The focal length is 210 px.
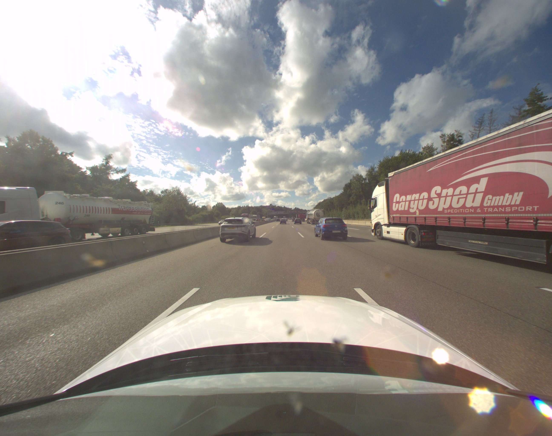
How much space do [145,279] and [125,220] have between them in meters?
20.7

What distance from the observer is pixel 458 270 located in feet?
18.7

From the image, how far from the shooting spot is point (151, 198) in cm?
7937

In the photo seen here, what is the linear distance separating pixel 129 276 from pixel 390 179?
43.6 ft

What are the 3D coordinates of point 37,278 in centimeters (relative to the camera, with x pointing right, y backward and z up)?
(-602, -512, -151)

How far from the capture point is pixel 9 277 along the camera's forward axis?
4697 mm

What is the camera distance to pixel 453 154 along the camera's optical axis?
7.68 metres

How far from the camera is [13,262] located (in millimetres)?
4855

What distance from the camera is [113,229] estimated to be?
1969 centimetres

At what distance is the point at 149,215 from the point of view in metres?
25.1

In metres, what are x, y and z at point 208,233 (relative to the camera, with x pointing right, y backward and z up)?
(-6.02, -17.35, -1.39)

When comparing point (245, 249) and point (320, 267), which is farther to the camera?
point (245, 249)

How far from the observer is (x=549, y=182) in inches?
195

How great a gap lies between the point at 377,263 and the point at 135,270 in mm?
7573

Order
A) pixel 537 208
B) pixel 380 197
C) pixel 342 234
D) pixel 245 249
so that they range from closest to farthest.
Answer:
pixel 537 208
pixel 245 249
pixel 342 234
pixel 380 197

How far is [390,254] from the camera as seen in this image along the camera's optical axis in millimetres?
8193

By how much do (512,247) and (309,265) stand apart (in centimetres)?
572

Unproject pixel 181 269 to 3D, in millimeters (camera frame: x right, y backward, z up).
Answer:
(-2994, -6303, -1596)

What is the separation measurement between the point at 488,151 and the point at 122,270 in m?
11.9

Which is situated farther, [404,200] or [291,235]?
[291,235]

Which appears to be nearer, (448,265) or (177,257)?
(448,265)

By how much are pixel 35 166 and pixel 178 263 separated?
148 feet

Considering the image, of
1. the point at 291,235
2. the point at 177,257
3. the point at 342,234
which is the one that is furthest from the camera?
the point at 291,235
